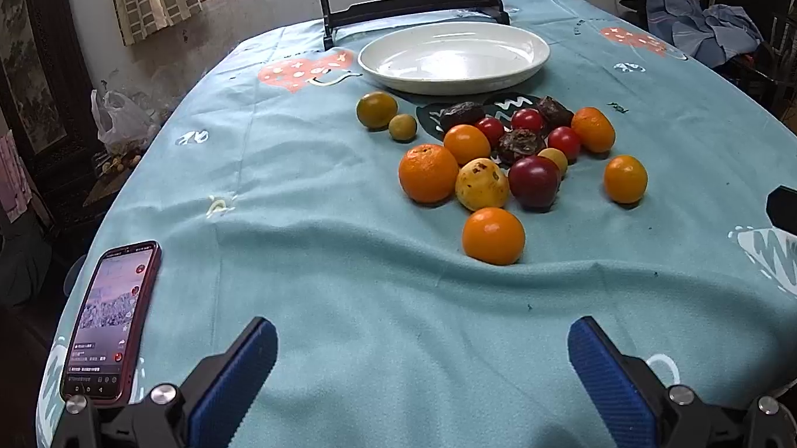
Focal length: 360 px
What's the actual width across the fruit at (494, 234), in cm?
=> That'd be about 3.9 cm.
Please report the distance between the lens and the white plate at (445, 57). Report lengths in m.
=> It's 0.484 m away.
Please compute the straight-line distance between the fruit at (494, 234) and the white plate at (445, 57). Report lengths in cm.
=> I'd say 36.3 cm.
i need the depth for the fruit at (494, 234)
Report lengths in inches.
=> I'd estimate 8.3 in.
